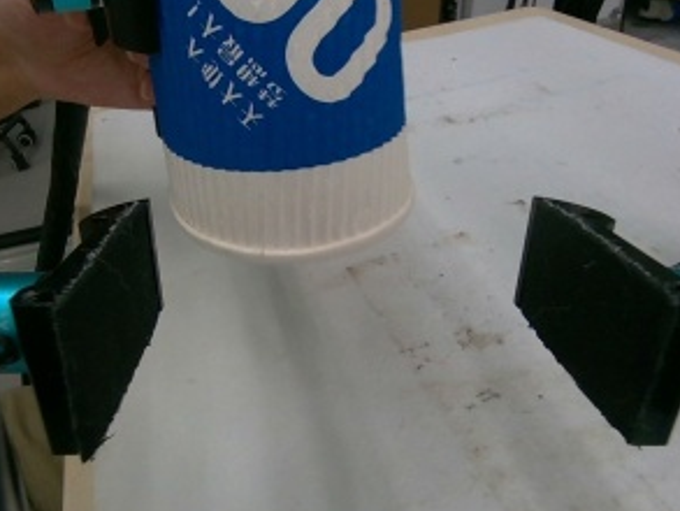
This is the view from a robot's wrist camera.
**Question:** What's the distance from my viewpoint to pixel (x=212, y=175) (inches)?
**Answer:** 4.6

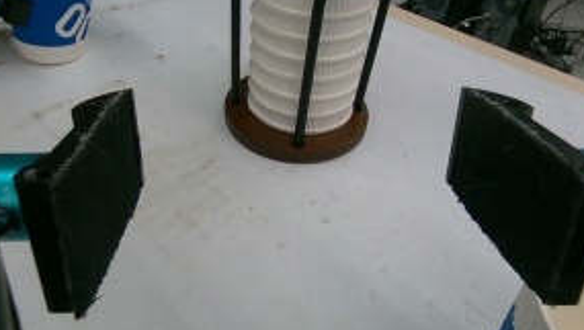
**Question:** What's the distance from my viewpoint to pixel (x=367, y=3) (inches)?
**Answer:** 10.3

